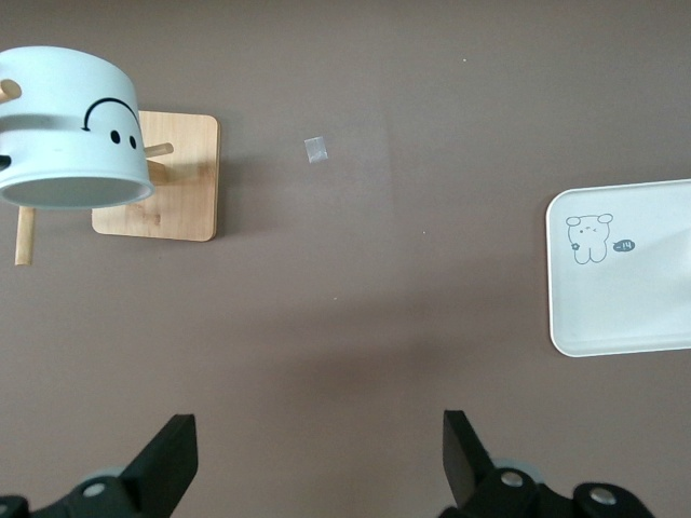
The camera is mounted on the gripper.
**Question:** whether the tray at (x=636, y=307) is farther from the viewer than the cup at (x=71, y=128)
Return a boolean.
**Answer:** true

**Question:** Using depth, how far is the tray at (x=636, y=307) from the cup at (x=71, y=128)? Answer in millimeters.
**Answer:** 635 millimeters

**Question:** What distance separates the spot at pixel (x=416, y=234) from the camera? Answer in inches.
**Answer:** 21.4 inches

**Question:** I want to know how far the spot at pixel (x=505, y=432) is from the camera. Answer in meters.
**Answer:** 0.565 meters

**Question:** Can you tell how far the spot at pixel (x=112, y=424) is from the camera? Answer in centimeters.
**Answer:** 57.6 centimeters

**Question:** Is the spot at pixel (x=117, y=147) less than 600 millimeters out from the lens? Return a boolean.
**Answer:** true

